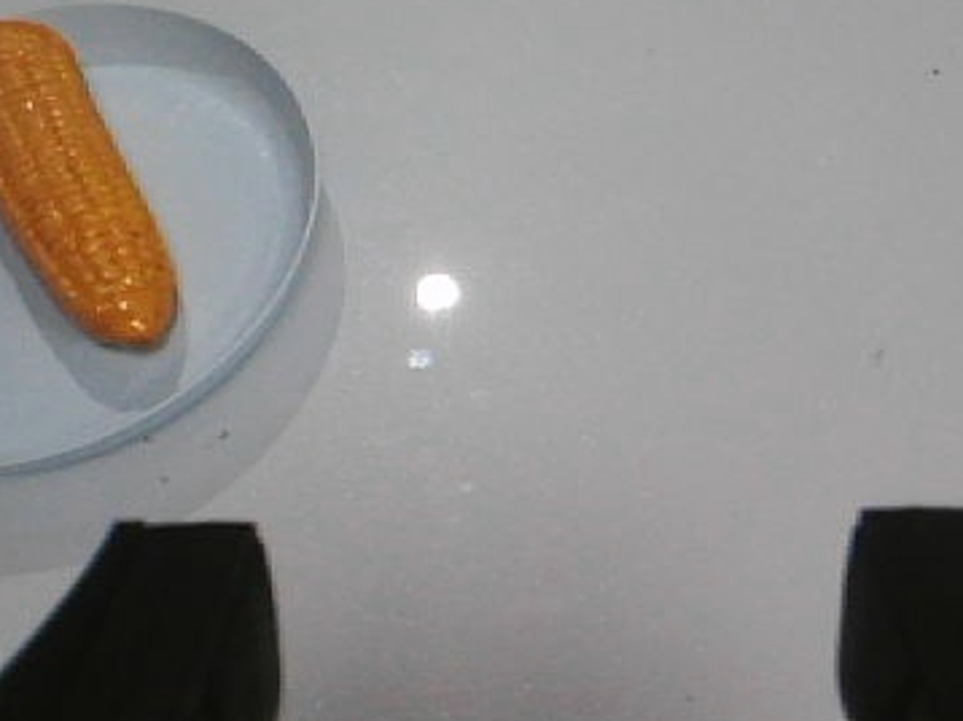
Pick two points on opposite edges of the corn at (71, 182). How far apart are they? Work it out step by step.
Physical size ≈ 4.0 cm
Endpoints: (1, 217), (122, 158)
Size in the image = sqrt((122 - 1)^2 + (217 - 158)^2) = 135 px
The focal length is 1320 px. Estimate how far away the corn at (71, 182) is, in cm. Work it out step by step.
Distance = focal length * physical size / size in the image = 1320 * 4.0 / 135 = 39.1 cm
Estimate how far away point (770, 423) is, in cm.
39.0
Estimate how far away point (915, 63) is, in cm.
46.2
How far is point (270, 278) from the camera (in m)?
0.43
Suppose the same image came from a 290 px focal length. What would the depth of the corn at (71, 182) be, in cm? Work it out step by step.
Distance = focal length * physical size / size in the image = 290 * 4.0 / 135 = 8.6 cm
